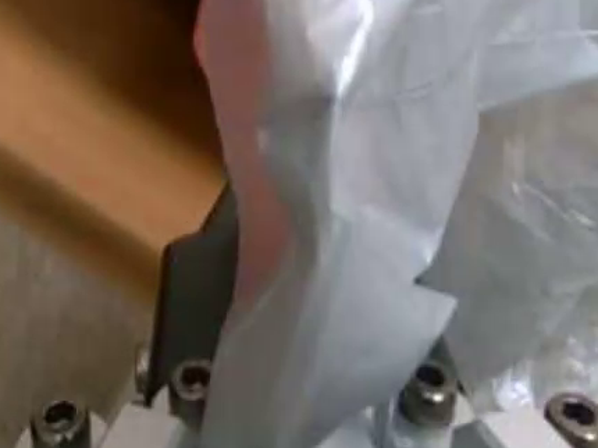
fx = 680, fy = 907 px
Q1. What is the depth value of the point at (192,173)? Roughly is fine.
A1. approximately 52 centimetres

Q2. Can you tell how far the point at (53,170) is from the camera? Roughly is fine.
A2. approximately 44 centimetres

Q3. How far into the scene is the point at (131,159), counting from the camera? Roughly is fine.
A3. approximately 48 centimetres

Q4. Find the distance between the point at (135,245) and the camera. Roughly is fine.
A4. approximately 46 centimetres

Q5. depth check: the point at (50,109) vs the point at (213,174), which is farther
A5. the point at (213,174)

